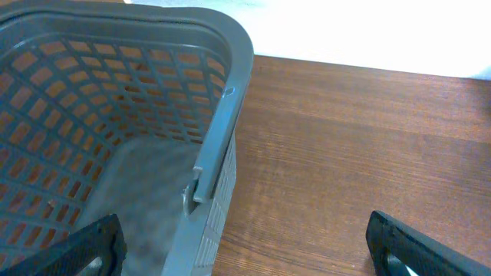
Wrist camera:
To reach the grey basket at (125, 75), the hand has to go left.
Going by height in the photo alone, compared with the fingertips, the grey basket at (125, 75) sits higher.
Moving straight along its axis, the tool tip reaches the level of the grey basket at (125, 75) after 28.2 cm.
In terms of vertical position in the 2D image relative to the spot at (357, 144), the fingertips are further down.
